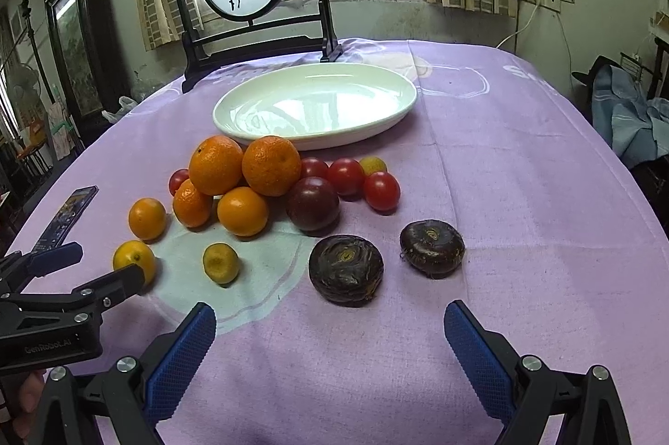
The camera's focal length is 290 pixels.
[request] is the dark wrinkled fruit at column 346, row 268 thinner than 10cm across
(1) No
(2) Yes
[reply] (2)
[request] Estimate the camera's range to the plate at column 316, row 102.
(1) 55.6cm
(2) 35.9cm
[reply] (2)
[request] Checking: how far is the dark wrinkled fruit at column 346, row 268 from my camera right now?
(1) 15.8cm
(2) 1.6cm
(3) 3.5cm
(4) 7.4cm
[reply] (1)
